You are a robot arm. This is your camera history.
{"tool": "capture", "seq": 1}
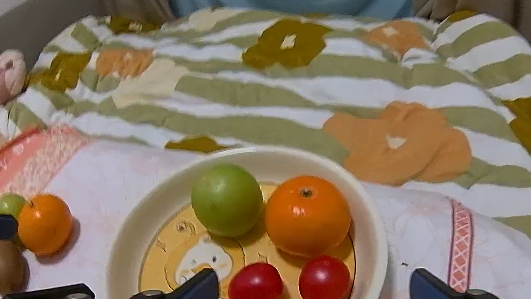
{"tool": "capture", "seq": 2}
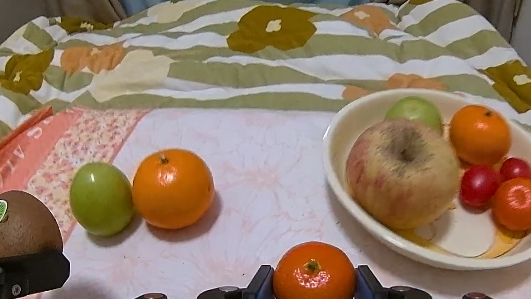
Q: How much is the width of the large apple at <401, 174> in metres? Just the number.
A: 0.072
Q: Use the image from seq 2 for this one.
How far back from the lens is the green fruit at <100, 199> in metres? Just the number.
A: 0.211
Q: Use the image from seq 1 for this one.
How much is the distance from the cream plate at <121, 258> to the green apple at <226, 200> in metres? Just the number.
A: 0.094
